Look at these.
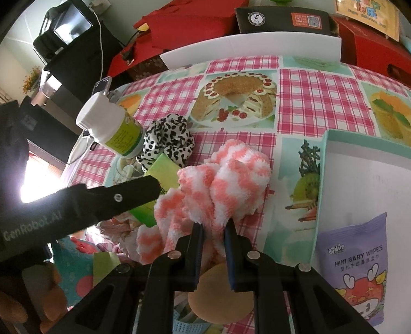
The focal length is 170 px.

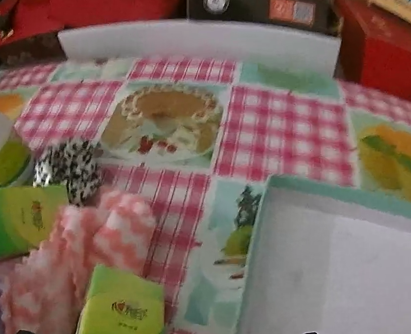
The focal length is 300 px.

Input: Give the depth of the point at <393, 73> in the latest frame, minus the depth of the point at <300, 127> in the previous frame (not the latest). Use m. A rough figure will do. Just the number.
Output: 0.22
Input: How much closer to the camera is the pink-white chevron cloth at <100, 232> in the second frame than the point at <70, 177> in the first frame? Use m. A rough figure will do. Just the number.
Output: 0.13
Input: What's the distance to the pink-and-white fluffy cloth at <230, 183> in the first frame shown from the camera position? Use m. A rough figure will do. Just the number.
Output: 0.10
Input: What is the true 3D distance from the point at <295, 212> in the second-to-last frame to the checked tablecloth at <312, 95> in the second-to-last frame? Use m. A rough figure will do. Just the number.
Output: 0.14
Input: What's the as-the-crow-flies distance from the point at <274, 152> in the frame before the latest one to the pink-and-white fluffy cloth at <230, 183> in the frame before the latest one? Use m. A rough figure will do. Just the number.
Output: 0.07
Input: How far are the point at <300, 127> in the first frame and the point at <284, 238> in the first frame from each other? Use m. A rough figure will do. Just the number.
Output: 0.11
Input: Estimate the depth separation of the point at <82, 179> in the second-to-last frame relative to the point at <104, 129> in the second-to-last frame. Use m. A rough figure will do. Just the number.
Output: 0.10
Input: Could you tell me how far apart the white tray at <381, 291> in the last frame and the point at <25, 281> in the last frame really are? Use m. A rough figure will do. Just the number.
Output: 0.24
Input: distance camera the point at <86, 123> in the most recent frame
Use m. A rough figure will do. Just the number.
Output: 0.30
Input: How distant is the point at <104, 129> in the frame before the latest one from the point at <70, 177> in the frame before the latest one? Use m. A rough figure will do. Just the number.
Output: 0.24
